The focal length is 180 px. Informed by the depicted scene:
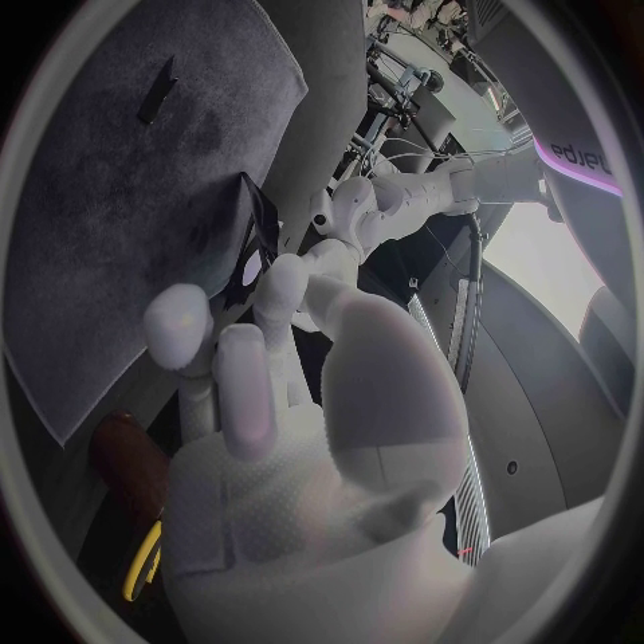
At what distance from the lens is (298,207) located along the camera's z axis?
1.530 ft

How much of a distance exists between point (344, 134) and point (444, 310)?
8.037ft

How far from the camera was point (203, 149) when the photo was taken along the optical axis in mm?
118

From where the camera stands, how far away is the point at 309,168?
0.38m

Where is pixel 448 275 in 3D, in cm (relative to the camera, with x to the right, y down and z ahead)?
(197.5, -55.1, 226.2)

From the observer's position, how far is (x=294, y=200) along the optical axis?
0.41 m

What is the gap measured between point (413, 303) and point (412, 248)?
2.388ft

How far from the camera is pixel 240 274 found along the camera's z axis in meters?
0.34

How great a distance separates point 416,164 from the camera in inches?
39.91

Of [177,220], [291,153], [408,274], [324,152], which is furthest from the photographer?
[408,274]

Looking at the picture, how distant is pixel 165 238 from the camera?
0.434 ft

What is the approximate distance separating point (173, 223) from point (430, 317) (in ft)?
9.46

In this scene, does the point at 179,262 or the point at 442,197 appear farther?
the point at 442,197

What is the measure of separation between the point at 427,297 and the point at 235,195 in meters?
3.02

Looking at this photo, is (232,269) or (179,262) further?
(232,269)

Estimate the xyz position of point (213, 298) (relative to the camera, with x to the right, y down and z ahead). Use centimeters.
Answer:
(-18.2, -3.2, 28.6)

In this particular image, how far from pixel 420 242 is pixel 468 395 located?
2008mm

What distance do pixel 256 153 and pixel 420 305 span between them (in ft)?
9.76

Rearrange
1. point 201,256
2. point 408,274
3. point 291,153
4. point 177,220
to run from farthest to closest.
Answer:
point 408,274
point 291,153
point 201,256
point 177,220

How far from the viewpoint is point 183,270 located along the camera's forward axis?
179 millimetres

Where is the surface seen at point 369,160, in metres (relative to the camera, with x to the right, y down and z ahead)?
(0.425, -1.053, 1.216)

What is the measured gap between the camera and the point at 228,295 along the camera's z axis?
13.45 inches

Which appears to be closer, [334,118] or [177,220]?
[177,220]
